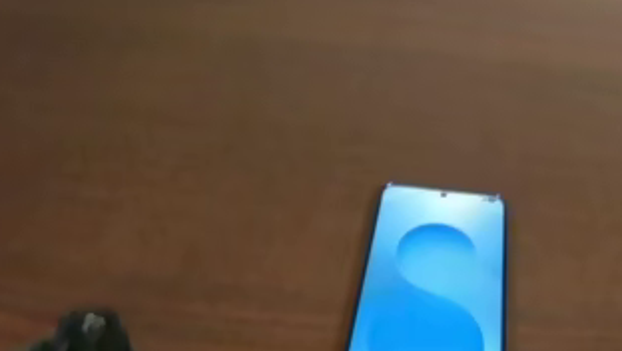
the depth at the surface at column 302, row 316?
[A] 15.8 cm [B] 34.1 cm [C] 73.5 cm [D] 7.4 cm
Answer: [B]
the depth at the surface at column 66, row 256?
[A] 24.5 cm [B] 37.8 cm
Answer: [B]
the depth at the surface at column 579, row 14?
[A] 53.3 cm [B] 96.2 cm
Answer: [A]
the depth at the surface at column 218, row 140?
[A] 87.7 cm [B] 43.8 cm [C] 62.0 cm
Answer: [B]
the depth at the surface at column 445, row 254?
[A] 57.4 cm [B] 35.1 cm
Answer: [B]
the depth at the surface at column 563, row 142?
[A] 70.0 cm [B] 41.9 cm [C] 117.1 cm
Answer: [B]
